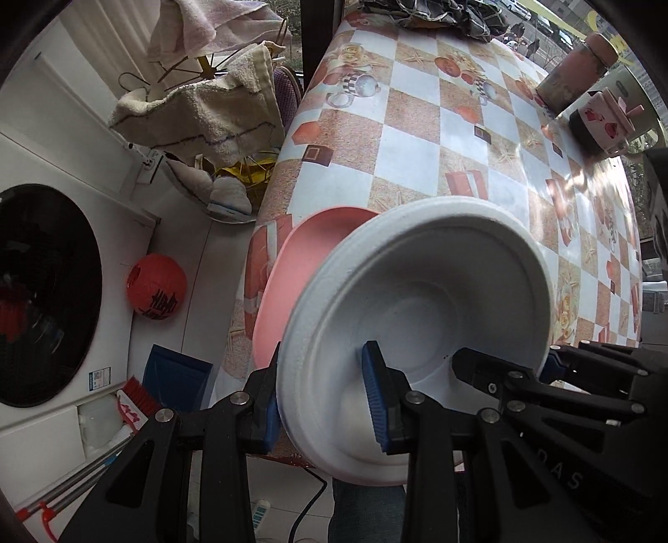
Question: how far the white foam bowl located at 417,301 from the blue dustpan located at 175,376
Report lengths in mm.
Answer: That's roughly 791 mm.

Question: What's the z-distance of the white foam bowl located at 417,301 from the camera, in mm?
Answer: About 117 mm.

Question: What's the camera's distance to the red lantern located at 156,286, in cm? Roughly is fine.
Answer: It's roughly 54 cm from the lens.

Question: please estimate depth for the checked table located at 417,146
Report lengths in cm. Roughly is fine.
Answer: Roughly 20 cm from the viewpoint.

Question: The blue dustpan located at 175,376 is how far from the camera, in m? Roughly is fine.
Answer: I'd estimate 0.66 m.

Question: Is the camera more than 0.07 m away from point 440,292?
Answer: Yes.

